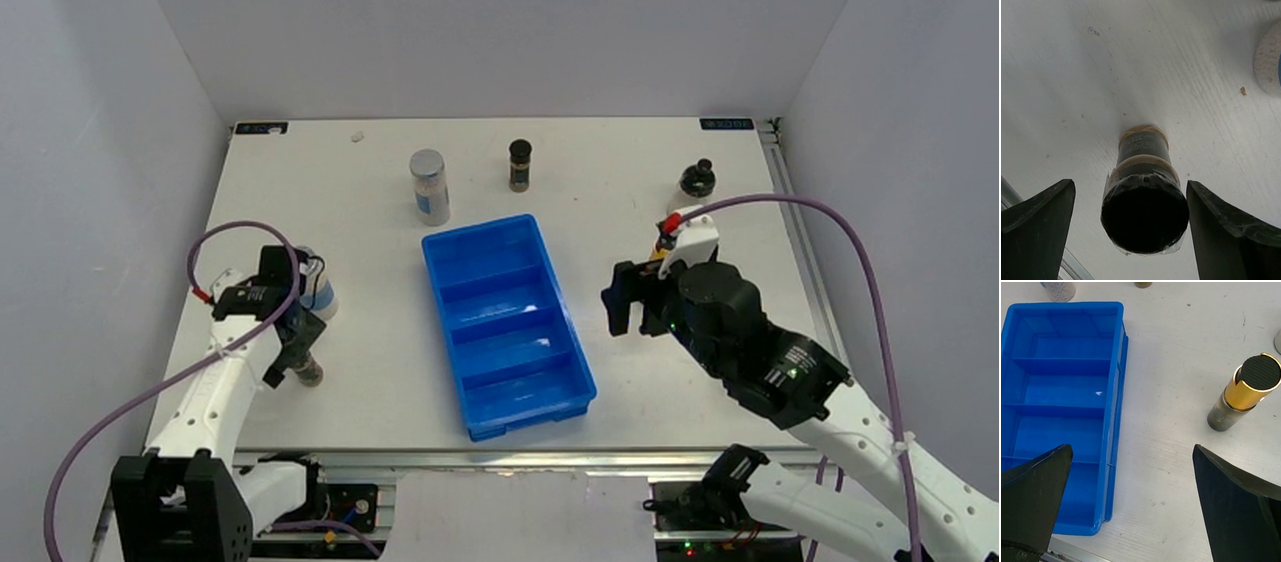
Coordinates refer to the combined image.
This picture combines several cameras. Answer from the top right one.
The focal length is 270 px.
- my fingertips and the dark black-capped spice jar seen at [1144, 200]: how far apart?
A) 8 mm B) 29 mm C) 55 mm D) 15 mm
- B
